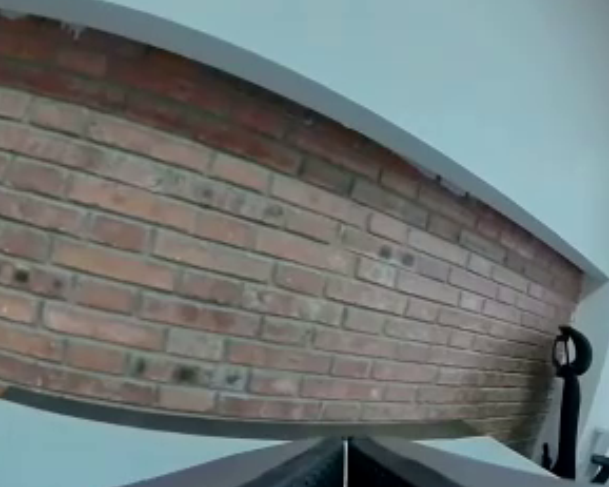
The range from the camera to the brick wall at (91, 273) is twenty-one inches.
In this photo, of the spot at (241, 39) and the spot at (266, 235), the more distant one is the spot at (266, 235).
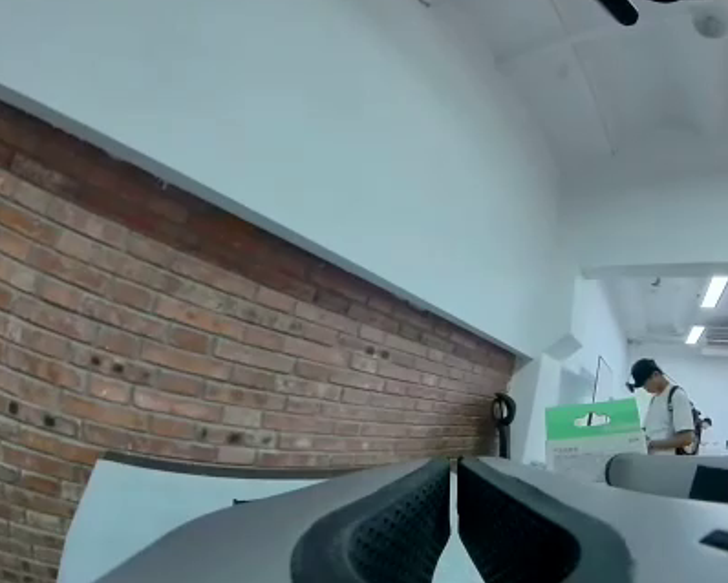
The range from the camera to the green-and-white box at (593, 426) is five inches.
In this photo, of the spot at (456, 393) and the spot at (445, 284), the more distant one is the spot at (456, 393).
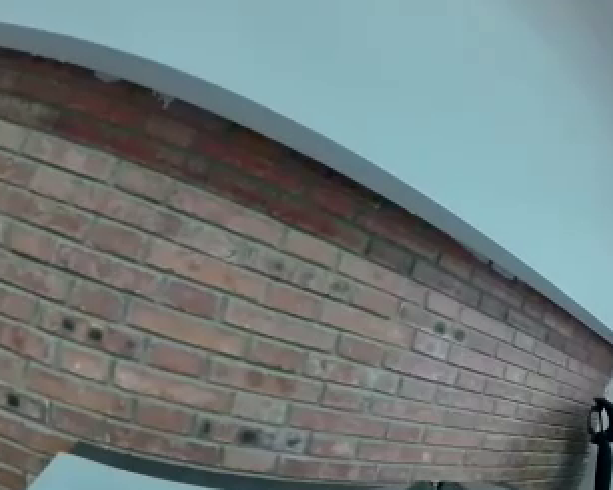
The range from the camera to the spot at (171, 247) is twenty-five inches.
